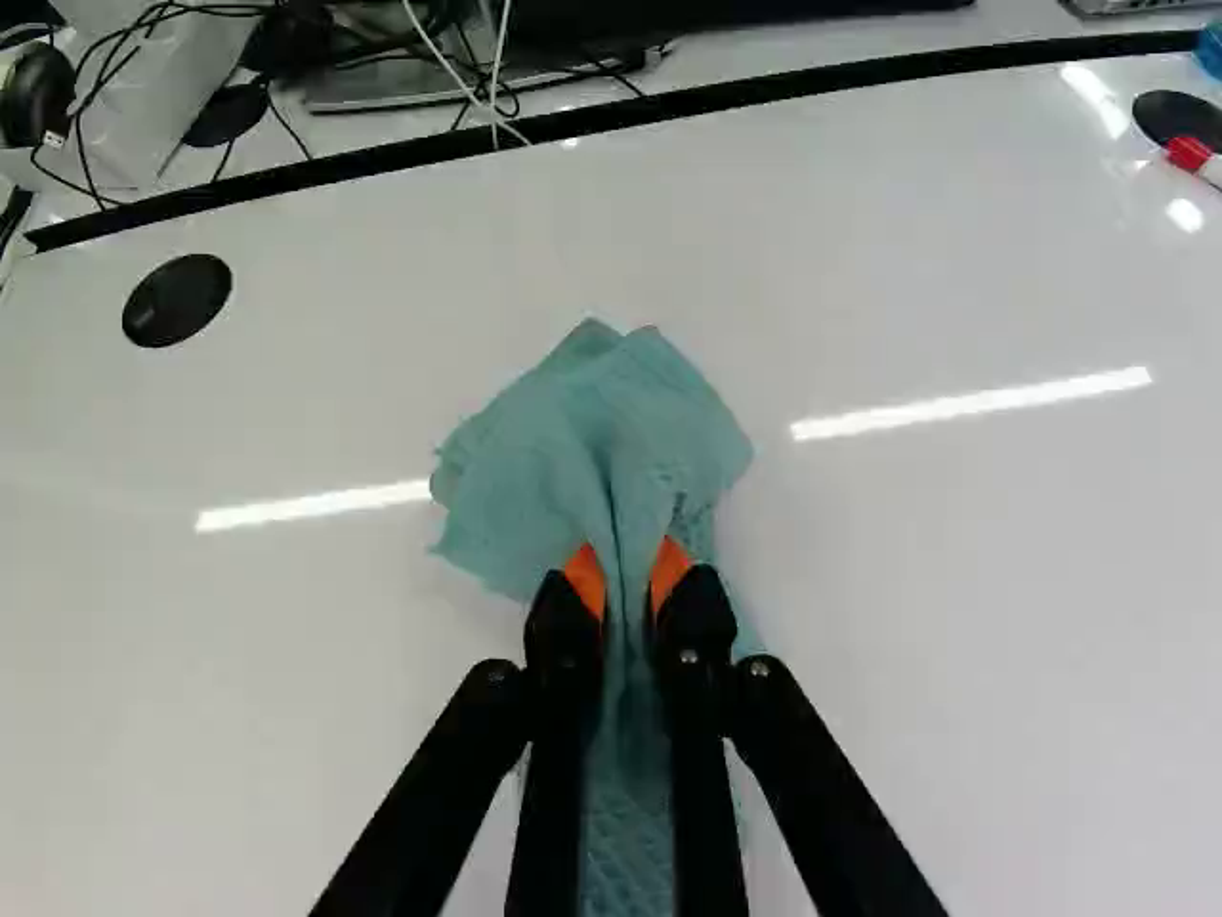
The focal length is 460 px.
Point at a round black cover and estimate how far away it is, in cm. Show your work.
Pixel: (178, 298)
Edges: (135, 343), (219, 259)
Size in pixels = √((219 − 135)² + (343 − 259)²) = 119 px
True size ≈ 8.9 cm
Distance from the camera = focal length × true size ÷ size in pixels = 460 × 8.9 ÷ 119 = 34.4 cm
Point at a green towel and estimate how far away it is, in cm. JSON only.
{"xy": [594, 449], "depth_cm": 17.6}
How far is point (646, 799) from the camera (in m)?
0.136
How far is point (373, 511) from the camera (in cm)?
27.3
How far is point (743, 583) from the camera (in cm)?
24.2
